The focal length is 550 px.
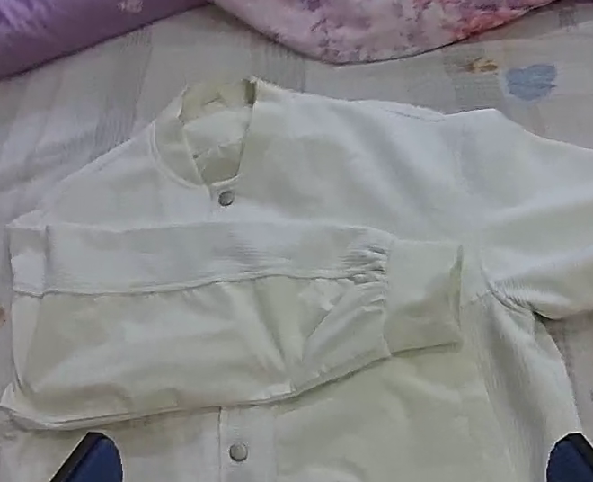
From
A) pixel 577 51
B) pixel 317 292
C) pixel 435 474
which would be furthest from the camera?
pixel 577 51

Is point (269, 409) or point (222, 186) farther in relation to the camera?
point (222, 186)

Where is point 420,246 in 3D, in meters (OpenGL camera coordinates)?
(0.109, -0.004, -0.481)

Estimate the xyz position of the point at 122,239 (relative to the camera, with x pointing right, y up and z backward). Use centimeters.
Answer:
(-18.1, 0.3, -56.1)

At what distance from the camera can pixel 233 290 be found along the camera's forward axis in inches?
19.88

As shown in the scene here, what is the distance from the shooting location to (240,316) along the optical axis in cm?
49.1

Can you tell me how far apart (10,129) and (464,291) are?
657 millimetres

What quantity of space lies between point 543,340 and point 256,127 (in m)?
0.349

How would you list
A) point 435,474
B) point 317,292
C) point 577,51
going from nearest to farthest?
point 435,474 → point 317,292 → point 577,51

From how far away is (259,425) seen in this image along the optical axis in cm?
44.3

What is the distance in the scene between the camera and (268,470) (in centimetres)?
42.1

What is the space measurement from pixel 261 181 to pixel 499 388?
0.303 metres

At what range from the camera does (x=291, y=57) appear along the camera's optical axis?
2.207 feet

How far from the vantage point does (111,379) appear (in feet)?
1.561

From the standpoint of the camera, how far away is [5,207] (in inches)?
25.47

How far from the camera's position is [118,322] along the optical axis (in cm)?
51.1

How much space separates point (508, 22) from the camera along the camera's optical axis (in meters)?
0.637

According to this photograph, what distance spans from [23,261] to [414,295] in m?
0.426

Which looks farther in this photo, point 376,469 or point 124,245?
point 124,245

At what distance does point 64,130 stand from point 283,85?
0.984 ft

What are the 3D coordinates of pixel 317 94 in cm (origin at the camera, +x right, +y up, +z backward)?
(2.3, 17.0, -63.2)

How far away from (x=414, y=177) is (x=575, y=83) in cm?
24.6
